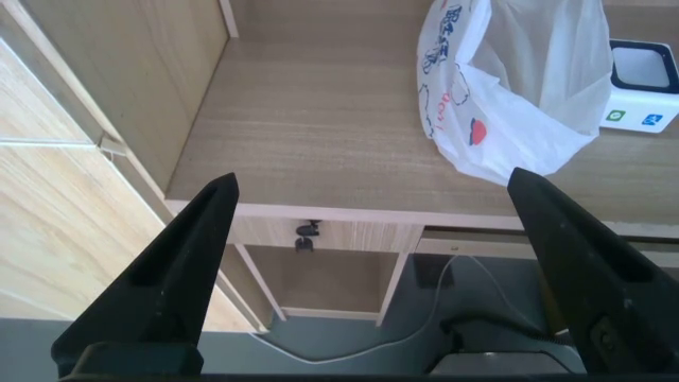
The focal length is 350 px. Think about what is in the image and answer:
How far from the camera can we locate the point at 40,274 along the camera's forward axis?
60.1cm

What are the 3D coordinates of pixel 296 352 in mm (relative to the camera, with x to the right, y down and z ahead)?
(-122, 426, 972)

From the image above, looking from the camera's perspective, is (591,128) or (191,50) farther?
(191,50)

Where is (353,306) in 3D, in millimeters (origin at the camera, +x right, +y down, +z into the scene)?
(35, 285, 936)

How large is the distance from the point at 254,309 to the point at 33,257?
1.434 feet

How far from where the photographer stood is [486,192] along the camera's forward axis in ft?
1.37

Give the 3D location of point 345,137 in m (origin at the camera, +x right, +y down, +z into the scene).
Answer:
(0.006, -0.081, 0.463)

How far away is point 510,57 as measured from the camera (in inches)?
19.80

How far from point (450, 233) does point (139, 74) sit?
42.7cm

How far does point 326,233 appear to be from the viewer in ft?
1.55

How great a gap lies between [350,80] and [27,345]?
3.966 ft

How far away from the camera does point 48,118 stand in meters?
0.28

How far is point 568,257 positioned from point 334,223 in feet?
1.17

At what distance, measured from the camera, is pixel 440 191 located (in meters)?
0.42

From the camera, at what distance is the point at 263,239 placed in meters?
0.51

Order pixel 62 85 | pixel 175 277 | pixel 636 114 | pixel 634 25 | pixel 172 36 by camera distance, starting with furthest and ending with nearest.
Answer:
pixel 634 25
pixel 636 114
pixel 172 36
pixel 62 85
pixel 175 277

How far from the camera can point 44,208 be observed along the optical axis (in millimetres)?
403

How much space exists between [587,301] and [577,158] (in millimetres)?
450

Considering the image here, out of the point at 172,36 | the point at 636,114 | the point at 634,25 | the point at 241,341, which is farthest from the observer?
the point at 241,341

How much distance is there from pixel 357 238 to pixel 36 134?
14.18 inches

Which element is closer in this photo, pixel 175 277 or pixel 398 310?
pixel 175 277

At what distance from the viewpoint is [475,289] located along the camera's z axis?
106.9 centimetres

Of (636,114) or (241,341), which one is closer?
(636,114)
